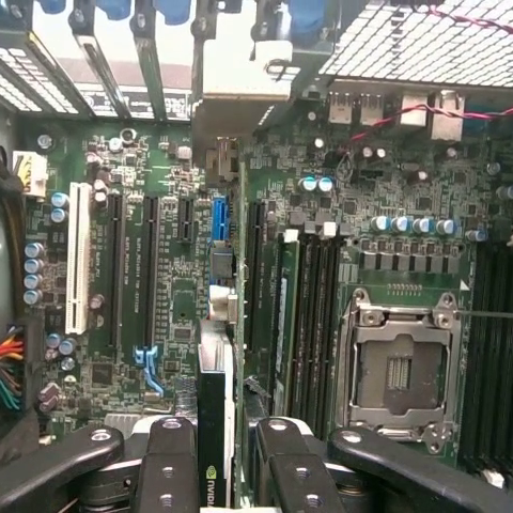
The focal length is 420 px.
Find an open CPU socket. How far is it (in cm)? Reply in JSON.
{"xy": [397, 369], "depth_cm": 25.8}
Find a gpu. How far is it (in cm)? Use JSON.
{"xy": [215, 410], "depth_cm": 12.0}
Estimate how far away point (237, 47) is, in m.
0.113
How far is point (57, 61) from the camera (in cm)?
16.5
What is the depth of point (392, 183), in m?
0.253
